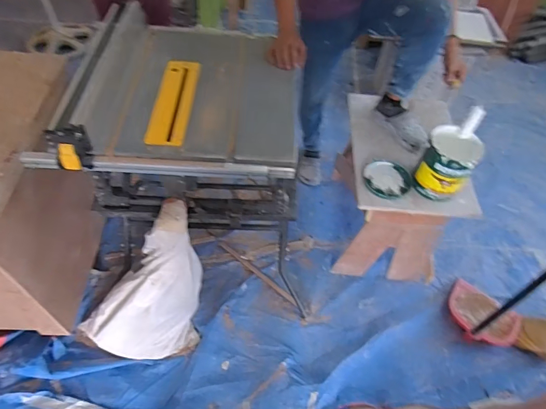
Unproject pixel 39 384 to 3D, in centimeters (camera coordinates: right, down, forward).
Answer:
(-85.3, 65.7, 144.4)

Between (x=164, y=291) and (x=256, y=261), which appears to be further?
(x=256, y=261)

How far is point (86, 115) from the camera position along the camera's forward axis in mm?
971

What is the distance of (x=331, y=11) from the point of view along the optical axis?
1453 millimetres

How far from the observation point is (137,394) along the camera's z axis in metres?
1.435

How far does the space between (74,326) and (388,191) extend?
1293mm

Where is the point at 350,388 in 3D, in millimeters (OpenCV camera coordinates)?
(293, 691, 1489)

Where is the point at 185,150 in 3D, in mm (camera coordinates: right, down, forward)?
(-217, -133, 982)

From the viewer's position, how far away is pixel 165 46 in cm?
127.4

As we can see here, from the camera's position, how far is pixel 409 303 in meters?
1.653

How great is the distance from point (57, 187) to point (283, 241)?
2.633ft

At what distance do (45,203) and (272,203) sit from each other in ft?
2.256

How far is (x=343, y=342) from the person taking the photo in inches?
61.68

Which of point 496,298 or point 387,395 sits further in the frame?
point 496,298

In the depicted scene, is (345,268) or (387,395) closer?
(387,395)

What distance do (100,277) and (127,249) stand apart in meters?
0.280

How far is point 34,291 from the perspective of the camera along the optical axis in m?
1.206

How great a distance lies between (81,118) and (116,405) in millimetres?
1043

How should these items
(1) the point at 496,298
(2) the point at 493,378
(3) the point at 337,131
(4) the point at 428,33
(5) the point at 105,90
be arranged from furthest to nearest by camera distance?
1. (3) the point at 337,131
2. (1) the point at 496,298
3. (2) the point at 493,378
4. (4) the point at 428,33
5. (5) the point at 105,90

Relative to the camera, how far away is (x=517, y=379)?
5.119 feet

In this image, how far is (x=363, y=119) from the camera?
5.452 feet

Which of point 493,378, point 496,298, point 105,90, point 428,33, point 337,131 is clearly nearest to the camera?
point 105,90

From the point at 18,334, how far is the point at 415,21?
5.887 ft
